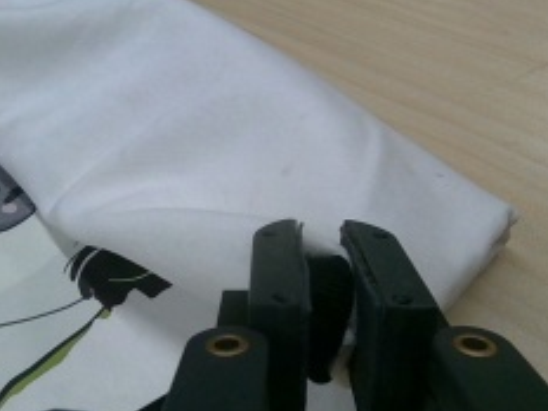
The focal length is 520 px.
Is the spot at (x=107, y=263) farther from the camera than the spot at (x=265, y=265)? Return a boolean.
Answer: True
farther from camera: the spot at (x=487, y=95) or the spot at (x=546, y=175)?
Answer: The spot at (x=487, y=95).
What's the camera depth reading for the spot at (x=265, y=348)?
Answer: Roughly 6.9 cm.
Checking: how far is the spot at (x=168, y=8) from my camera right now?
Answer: Roughly 20.3 cm.
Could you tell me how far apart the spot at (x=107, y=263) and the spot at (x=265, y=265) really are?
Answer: Roughly 11.1 cm.
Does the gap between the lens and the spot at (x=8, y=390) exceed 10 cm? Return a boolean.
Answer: True
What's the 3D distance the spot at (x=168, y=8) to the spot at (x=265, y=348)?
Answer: Roughly 17.0 cm.
